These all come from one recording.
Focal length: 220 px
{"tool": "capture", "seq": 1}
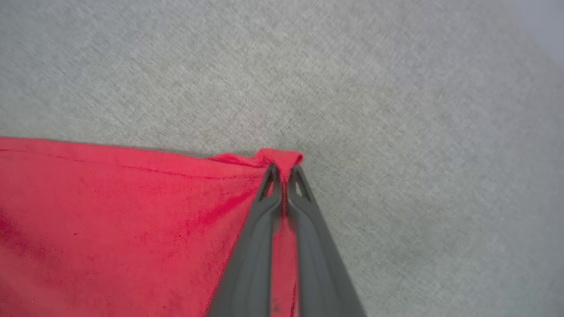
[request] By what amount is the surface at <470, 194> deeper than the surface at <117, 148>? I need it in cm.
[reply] Depth difference is 2.5 cm.
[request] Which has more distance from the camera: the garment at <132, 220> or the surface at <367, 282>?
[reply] The farther one is the surface at <367, 282>.
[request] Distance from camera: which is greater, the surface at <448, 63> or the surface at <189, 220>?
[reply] The surface at <448, 63> is deeper.
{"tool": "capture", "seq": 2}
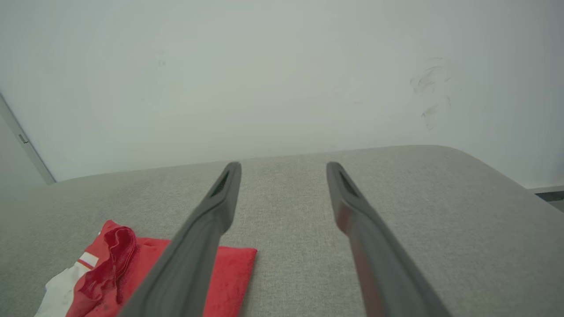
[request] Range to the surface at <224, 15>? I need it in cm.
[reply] Maybe 55.3 cm.
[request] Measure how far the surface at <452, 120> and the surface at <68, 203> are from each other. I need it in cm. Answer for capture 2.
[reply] It comes to 98.6 cm.
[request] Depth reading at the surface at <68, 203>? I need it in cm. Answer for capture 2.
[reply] Roughly 43.2 cm from the viewpoint.
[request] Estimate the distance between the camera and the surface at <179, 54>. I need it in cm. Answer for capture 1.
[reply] Approximately 12.5 cm.
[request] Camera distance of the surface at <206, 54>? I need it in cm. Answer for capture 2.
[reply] 59.9 cm or so.
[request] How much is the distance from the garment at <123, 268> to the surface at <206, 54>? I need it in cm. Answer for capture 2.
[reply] It's about 55.4 cm.
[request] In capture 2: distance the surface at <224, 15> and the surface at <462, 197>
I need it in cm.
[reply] 64.2 cm
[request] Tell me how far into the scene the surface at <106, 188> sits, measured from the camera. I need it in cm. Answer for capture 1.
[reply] 11.9 cm from the camera.
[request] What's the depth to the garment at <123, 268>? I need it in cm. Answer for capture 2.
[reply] Somewhere near 22.6 cm.
